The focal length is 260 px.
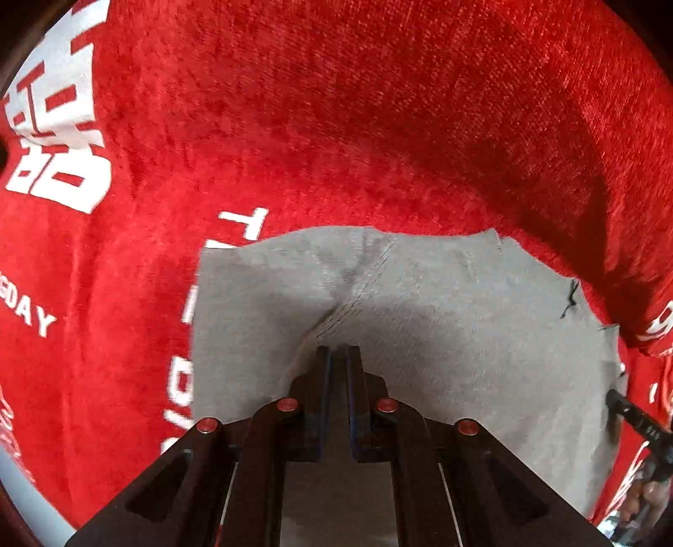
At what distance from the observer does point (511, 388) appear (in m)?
0.131

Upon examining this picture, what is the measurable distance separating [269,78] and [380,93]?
63mm

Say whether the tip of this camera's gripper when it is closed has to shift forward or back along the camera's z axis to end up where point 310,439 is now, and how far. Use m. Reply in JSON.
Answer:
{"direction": "back", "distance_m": 0.066}

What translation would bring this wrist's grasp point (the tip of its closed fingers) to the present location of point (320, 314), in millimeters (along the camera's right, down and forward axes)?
(-8, -17, 8)

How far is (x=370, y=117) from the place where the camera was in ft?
0.391

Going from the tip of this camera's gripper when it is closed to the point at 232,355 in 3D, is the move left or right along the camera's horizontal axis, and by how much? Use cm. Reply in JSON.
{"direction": "left", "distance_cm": 5.4}

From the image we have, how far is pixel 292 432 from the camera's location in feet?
0.229

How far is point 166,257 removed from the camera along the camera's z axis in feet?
0.497

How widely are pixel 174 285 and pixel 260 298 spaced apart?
6.6 cm

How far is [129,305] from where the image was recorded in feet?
0.451

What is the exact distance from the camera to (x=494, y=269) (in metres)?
0.159

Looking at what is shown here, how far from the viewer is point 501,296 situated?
0.154 m

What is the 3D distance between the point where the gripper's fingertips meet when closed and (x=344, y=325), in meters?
0.013

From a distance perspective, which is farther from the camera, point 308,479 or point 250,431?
point 308,479

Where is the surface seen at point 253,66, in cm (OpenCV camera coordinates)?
(-4.8, -12.2, 10.3)

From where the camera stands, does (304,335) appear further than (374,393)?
Yes

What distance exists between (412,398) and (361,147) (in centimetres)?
14.8

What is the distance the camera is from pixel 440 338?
14.0 cm

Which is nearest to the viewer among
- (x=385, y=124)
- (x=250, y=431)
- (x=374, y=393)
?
(x=250, y=431)

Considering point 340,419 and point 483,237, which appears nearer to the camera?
point 340,419

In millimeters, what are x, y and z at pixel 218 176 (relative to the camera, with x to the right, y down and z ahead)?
(-91, -81, 172)

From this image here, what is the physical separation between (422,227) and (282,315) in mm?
110

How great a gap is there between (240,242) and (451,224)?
0.145 m

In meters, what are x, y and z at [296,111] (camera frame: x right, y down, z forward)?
(-0.023, -0.099, 0.126)

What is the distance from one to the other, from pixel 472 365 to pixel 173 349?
7.15 inches

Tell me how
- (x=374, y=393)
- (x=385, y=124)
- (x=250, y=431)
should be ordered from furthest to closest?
(x=385, y=124), (x=374, y=393), (x=250, y=431)

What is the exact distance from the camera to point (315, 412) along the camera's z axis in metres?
0.073
